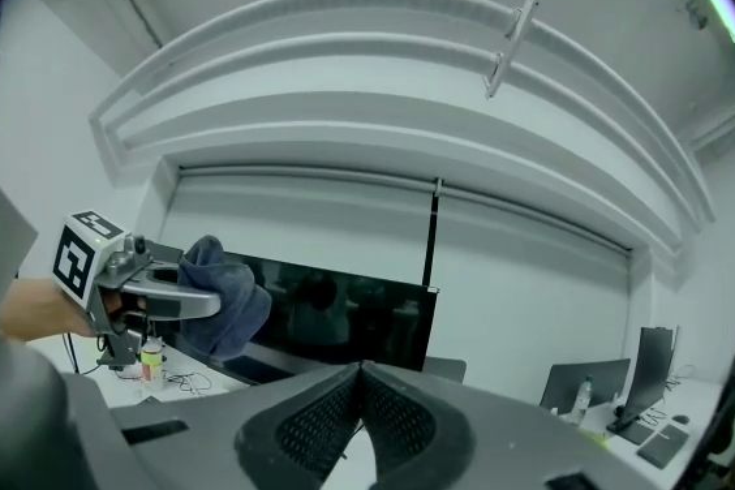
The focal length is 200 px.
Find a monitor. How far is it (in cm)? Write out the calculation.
Position in the image: (338, 313)
Endpoints: (318, 361), (332, 271)
Span in pixels = sqrt((332 - 318)**2 + (361 - 271)**2) = 91 px
True span ~ 22.8 cm
Distance from the camera = focal length * true span / span in pixels = 200 * 22.8 / 91 = 50.1 cm
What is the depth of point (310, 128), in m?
0.801
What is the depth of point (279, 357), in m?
0.460
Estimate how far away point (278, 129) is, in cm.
81.3
